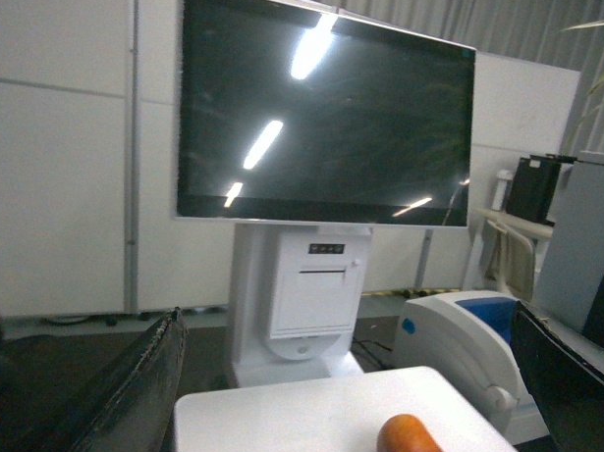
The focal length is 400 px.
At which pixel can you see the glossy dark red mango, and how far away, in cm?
[411,441], 33.8 cm

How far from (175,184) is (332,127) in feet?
0.59

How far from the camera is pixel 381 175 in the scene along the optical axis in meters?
0.47

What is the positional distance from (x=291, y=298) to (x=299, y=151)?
0.19m

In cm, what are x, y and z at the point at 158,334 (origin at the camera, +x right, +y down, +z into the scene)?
(-3.2, 2.4, 8.7)

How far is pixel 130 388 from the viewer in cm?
7.4

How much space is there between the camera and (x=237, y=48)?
0.40 m

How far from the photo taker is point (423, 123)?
1.579ft

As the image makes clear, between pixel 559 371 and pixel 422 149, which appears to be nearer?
pixel 559 371

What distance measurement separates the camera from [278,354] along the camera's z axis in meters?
0.53

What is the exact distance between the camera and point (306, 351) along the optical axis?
1.784 ft

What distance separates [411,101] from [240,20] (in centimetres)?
21.4

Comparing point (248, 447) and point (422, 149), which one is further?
point (422, 149)

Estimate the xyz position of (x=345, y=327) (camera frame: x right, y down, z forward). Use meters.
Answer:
(0.059, 0.139, 0.533)

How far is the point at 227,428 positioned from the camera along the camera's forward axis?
39.4cm

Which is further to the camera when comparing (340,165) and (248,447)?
(340,165)

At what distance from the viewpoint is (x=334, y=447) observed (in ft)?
1.27

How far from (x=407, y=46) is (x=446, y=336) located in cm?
38.1
